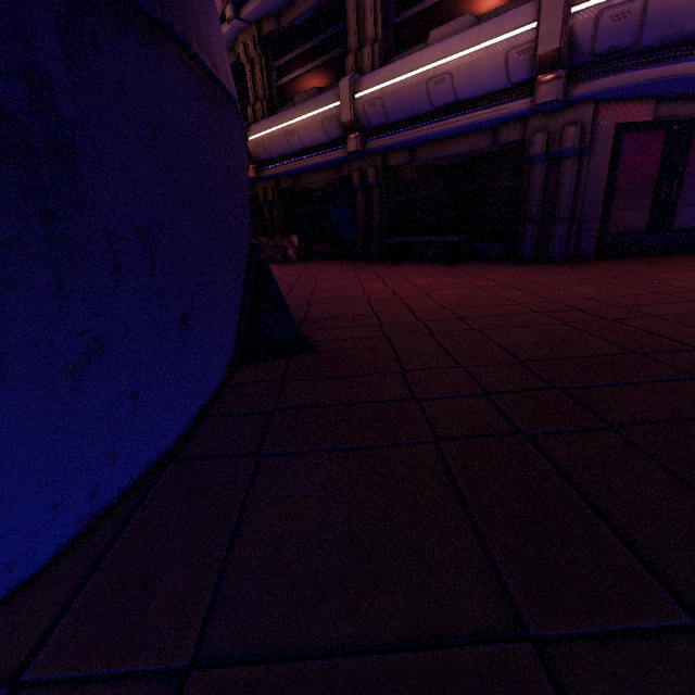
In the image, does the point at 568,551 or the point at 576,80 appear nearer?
the point at 568,551

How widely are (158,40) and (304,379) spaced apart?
1906mm

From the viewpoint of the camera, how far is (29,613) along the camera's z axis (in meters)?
1.05

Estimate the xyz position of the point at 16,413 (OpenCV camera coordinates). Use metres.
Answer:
(-0.86, 0.17, 0.90)

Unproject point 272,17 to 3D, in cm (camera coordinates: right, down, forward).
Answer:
(-245, -1069, 1127)

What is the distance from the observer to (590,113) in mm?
6535

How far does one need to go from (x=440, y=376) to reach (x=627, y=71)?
7.20 metres

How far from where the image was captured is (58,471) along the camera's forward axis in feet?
3.52

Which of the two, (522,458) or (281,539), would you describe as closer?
(281,539)

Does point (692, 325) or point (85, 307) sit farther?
point (692, 325)

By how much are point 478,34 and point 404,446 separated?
862 centimetres

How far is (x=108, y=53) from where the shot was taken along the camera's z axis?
38.6 inches

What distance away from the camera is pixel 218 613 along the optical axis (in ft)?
3.33

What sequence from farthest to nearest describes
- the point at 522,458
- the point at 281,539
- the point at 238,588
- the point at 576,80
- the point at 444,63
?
the point at 444,63, the point at 576,80, the point at 522,458, the point at 281,539, the point at 238,588

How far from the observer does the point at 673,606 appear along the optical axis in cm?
95

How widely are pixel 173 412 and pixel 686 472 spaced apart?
2.22 m

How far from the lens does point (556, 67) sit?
6133 mm

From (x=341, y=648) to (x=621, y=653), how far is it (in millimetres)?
696

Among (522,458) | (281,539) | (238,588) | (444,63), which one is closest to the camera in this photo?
(238,588)

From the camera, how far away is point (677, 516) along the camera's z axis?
4.01ft

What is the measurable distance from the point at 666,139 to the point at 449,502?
9443 mm

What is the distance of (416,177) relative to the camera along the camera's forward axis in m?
9.76

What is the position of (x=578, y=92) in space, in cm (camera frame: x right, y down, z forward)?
(415, -458, 625)
